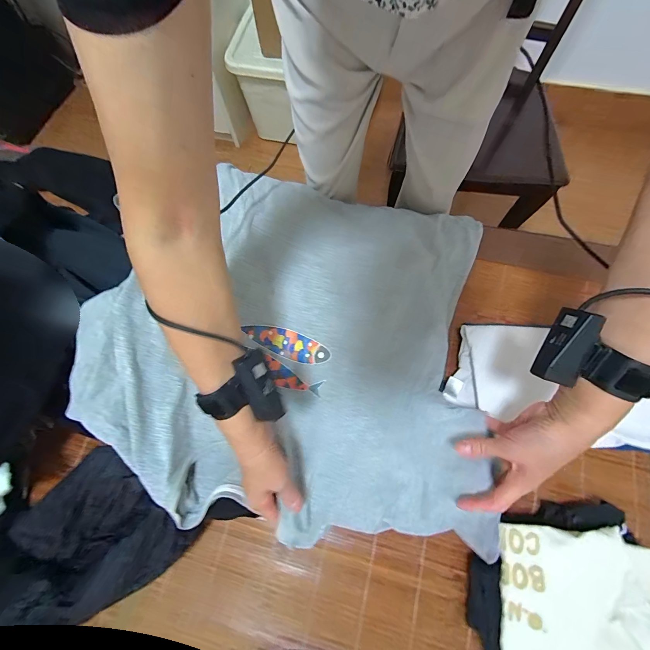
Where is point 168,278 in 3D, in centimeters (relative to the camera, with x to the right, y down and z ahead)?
(-13.6, -4.0, 26.5)

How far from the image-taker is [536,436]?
0.303m

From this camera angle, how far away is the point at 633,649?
351 millimetres

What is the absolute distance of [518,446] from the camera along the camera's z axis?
310mm

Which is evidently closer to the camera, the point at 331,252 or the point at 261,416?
the point at 261,416

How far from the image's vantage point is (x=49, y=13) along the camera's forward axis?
1.437m

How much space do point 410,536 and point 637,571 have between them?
0.863 ft

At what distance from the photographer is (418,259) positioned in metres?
0.519

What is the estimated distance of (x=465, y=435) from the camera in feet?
1.293

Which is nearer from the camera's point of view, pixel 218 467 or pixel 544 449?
pixel 544 449

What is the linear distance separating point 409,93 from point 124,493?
74.5 centimetres

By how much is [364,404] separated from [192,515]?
10.76 inches

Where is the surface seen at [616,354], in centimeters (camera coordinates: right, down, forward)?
(25.8, 2.7, 26.9)

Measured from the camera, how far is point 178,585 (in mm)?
441

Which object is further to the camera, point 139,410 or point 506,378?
point 506,378

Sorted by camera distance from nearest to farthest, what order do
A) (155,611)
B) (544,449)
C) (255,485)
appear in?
(544,449) → (255,485) → (155,611)

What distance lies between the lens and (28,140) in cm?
140.5

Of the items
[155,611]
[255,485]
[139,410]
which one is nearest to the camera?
[255,485]

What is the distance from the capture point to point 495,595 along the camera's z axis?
14.68 inches

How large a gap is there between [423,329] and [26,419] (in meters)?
0.614

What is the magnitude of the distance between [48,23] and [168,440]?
7.131 feet

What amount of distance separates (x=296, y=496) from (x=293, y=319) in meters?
0.243

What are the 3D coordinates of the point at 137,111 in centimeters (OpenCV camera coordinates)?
(-11.4, -13.0, 18.4)
